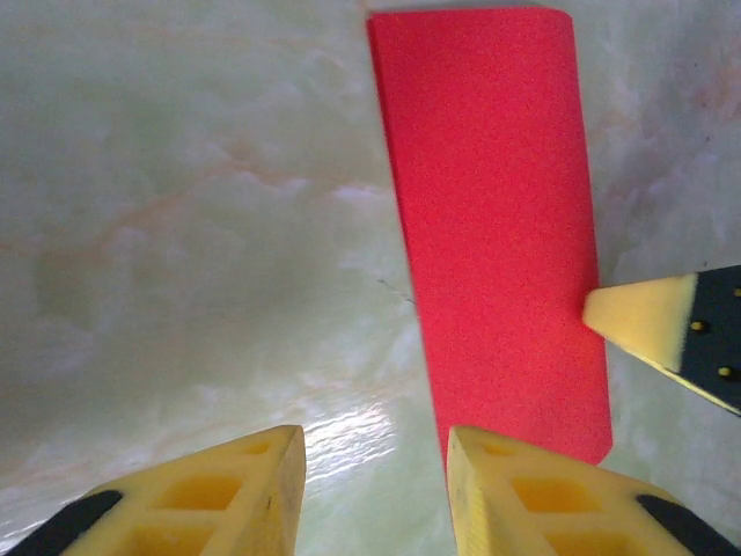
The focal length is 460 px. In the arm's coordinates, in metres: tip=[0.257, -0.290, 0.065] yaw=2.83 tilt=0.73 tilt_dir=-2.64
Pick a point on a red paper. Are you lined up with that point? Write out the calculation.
Red paper: pixel (479, 83)
Going straight down, the gripper lands at: (288, 373)
Offset right in the image ≈ 0.074 m
Offset up in the image ≈ 0.104 m
Image right, in the arm's axes = (cos(yaw), sin(yaw)) = (cos(2.83), sin(2.83)) = (-0.952, 0.307)
Image up, in the arm's axes = (-sin(yaw), cos(yaw)) = (-0.307, -0.952)
Move = offset right × image right + offset up × image up = 0.074 × (-0.952, 0.307) + 0.104 × (-0.307, -0.952) = (-0.102, -0.076) m
New position = tip + move = (0.257, -0.290) + (-0.102, -0.076) = (0.155, -0.366) m
Length of the move = √((-0.102)² + (-0.076)²) = 0.127 m
Lined up (within 0.02 m)? 0.127 ≥ 0.02, so no
